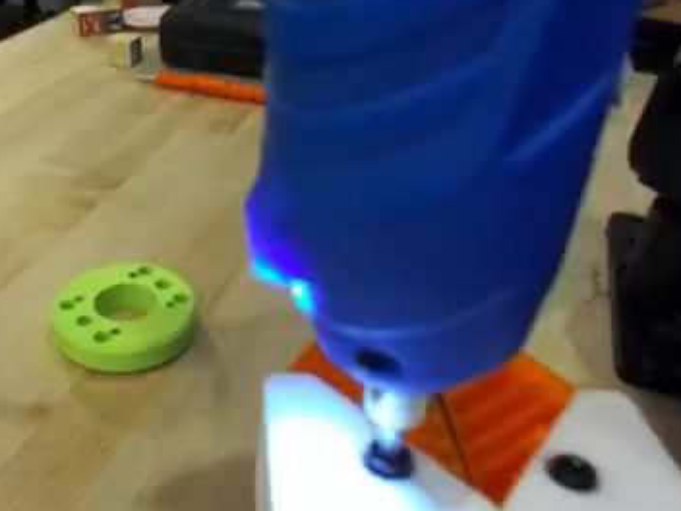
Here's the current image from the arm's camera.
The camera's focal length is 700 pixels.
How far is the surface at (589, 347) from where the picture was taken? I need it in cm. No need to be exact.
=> 47
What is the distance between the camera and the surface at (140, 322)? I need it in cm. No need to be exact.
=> 40
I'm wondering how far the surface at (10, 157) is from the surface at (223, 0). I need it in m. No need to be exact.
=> 0.35
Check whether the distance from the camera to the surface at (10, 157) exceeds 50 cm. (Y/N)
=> Y
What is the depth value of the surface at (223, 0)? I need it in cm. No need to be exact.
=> 83
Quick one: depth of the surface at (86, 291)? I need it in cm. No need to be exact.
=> 42
